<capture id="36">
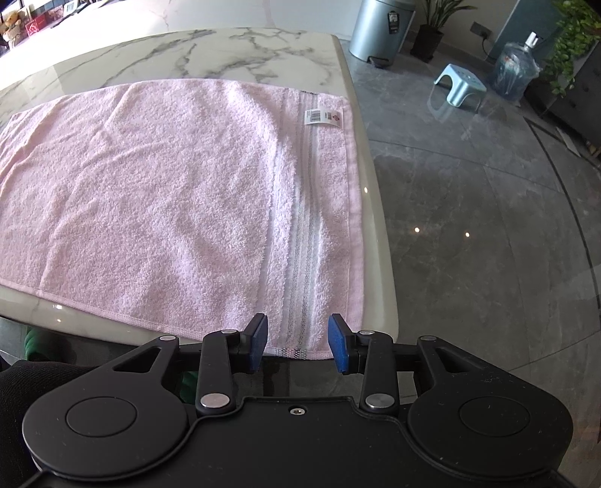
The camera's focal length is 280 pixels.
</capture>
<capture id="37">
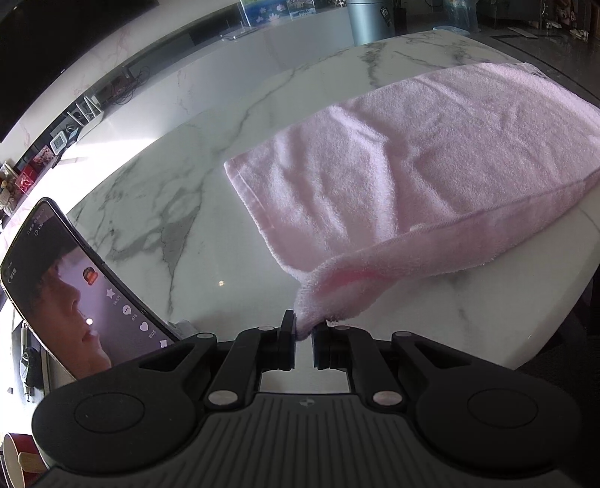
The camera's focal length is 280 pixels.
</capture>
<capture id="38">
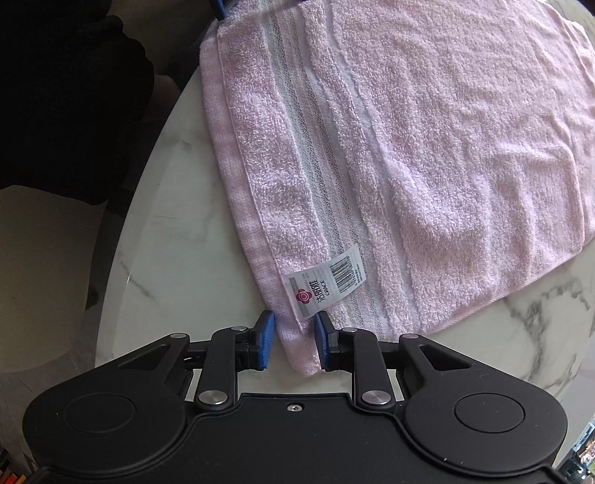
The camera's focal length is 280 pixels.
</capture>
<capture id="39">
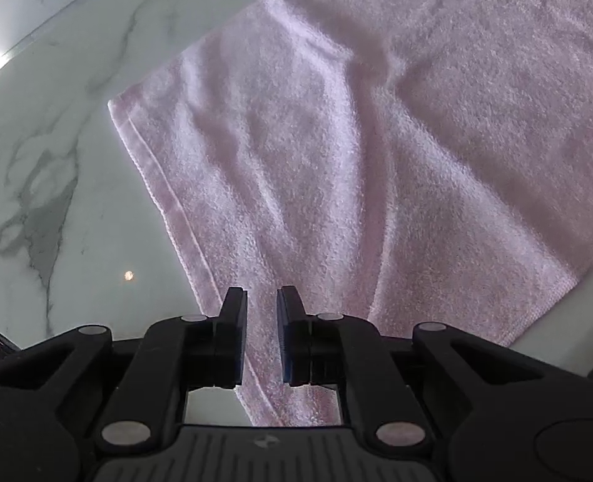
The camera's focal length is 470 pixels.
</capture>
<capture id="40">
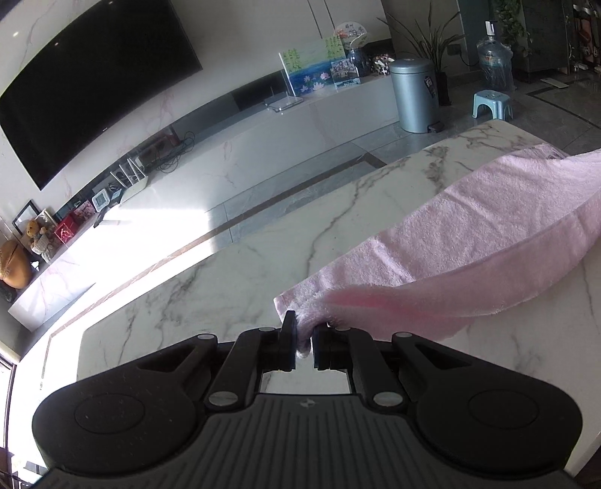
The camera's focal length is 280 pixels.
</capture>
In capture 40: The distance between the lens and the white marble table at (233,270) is 0.44 meters.
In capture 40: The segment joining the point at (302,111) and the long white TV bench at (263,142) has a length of 0.26 meters.
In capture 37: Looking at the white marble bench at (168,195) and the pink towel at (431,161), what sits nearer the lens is the pink towel.
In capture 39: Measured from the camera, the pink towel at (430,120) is 0.26 meters away.
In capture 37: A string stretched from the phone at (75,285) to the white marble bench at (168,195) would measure 0.24 meters.
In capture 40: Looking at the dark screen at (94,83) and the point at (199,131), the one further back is the point at (199,131).
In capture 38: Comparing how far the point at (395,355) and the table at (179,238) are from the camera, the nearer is the point at (395,355).
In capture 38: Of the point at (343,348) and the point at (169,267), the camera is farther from the point at (169,267).
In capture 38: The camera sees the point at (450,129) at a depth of 0.16 meters.
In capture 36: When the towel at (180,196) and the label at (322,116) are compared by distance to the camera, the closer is the towel.
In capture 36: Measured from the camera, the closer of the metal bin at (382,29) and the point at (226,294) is the point at (226,294).
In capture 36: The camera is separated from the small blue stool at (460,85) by 0.99 meters.
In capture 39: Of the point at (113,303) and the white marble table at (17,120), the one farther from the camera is the white marble table at (17,120).
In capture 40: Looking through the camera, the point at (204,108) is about 1.38 meters away.
